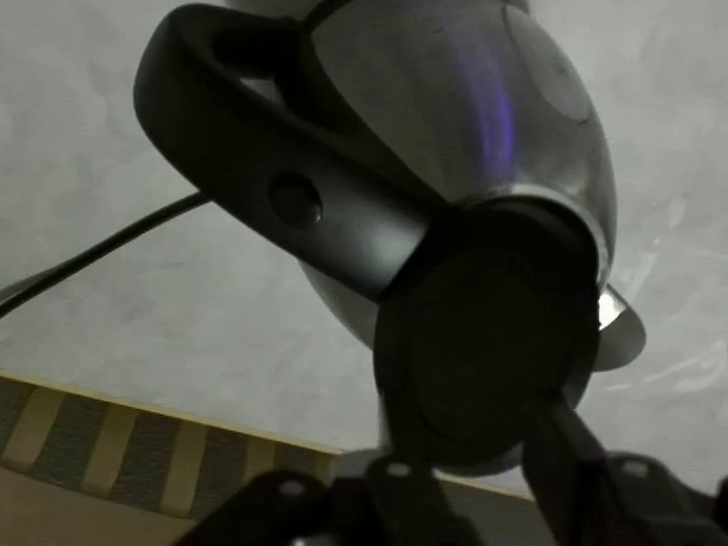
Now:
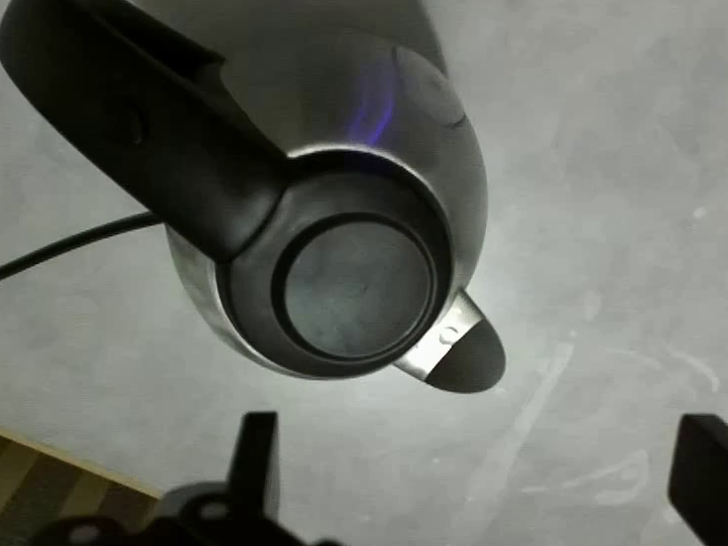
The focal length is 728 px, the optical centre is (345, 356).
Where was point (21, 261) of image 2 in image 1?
[106, 243]
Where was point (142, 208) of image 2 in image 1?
hidden
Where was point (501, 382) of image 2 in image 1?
hidden
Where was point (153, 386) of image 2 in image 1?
[247, 342]
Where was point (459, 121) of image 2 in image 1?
[589, 114]
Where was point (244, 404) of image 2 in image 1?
[338, 347]
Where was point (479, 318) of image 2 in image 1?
[622, 309]
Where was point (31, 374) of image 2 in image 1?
[129, 345]
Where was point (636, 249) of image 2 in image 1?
[722, 153]
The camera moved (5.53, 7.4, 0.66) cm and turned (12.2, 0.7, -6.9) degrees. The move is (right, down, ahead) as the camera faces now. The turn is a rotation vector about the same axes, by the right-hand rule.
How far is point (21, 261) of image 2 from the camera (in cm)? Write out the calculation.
In image 1: (106, 243)
Lens distortion: small
Corrected for the turn = (106, 243) rotated by (-12.2, -0.7, 6.9) degrees = (105, 370)
Disparity in y = 370 - 261 = 109 px
Pixels from centre = 370 - 356 = 14 px
Depth = (focal length * move down - pixels from centre * move ahead) / disparity = (728 * 7.4 - 14 * 0.66) / 109 = (5387.2 - 9.24) / 109 = 5377.96 / 109 = 49.3 cm
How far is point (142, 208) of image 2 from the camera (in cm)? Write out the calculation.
In image 1: hidden, so can't triangulate
Depth by eye ~ 48.0 cm
